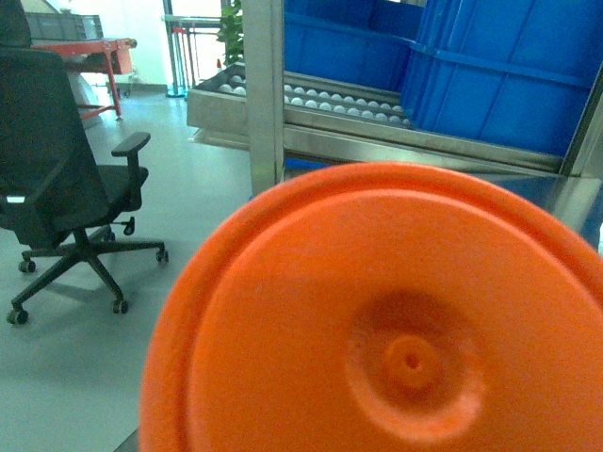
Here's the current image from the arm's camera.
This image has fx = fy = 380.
I need to know: is the orange disc located at (396, 320) nearer the camera than pixel (388, 104) is?
yes

How much deeper does pixel (285, 148) sit in the image than pixel (308, 217)?
roughly 26.1 in

Measure how far the orange disc located at (396, 320) and pixel (302, 290) are from each other.
roughly 0.8 in

Taking depth into account, what's the distance between pixel (308, 217) and pixel (347, 327)?
roughly 0.9 in

